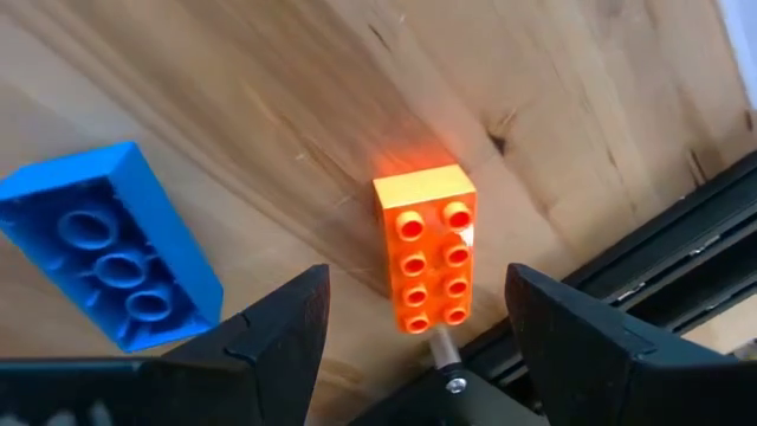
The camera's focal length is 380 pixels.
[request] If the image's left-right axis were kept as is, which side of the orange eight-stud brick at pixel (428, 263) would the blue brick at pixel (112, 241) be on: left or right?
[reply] Left
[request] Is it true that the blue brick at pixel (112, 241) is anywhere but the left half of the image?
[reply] No
